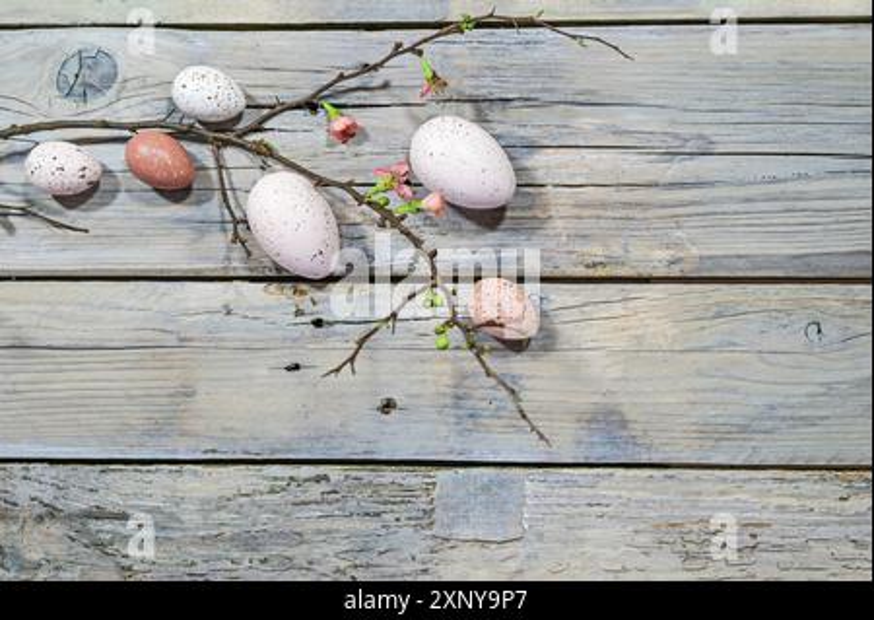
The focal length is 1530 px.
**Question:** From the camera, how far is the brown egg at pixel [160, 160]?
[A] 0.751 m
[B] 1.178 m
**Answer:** [A]

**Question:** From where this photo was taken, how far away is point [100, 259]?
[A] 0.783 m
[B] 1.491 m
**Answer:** [A]

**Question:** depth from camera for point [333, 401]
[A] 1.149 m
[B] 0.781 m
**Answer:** [B]

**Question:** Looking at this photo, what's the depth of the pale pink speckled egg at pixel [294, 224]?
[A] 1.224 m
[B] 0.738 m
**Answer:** [B]

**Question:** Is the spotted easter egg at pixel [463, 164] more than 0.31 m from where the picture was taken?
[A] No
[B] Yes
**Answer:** [B]

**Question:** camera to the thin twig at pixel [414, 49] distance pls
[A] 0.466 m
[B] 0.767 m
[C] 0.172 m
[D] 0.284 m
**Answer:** [B]

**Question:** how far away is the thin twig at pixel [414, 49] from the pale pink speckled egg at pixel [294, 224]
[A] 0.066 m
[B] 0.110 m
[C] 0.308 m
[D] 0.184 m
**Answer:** [B]

